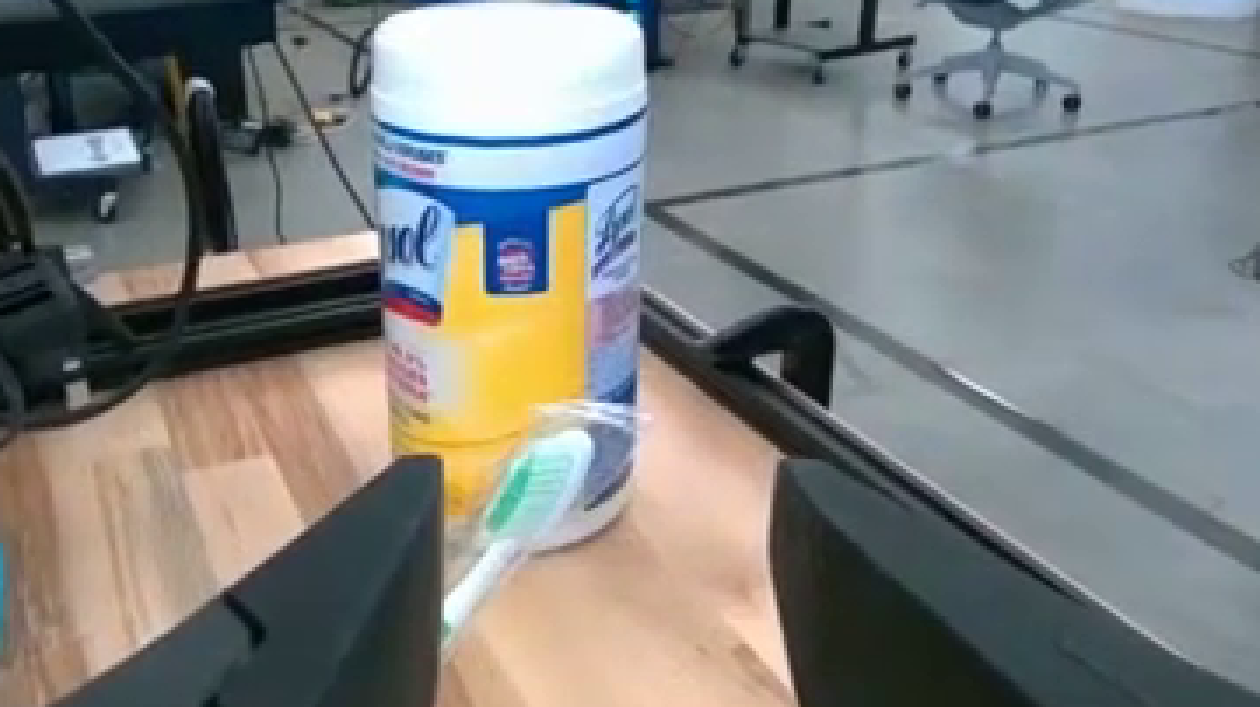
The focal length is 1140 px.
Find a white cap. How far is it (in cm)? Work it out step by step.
Pixel: (488, 71)
Endpoints: (372, 70), (642, 70)
Span in pixels = 642 - 372 = 270 px
Real span ≈ 10.0 cm
Distance = focal length * real span / span in pixels = 1140 * 10.0 / 270 = 42.2 cm
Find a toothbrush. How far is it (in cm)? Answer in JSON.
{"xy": [544, 484], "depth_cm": 23.9}
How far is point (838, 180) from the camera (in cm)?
374.5
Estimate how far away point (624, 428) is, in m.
0.482
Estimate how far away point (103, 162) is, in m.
3.464
